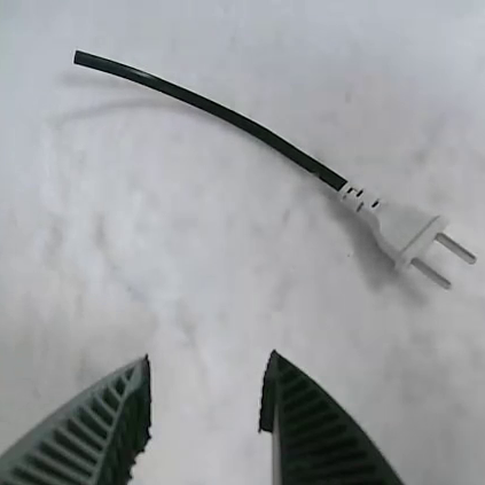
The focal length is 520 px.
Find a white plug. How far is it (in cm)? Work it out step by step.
Pixel: (405, 232)
Endpoints: (393, 260), (413, 208)
Apparent size = sqrt((413 - 393)**2 + (260 - 208)**2) = 56 px
True size ~ 2.0 cm
Distance = focal length * true size / apparent size = 520 * 2.0 / 56 = 18.6 cm
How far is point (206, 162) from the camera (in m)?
0.217
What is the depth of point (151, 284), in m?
0.204
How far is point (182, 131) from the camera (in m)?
0.223
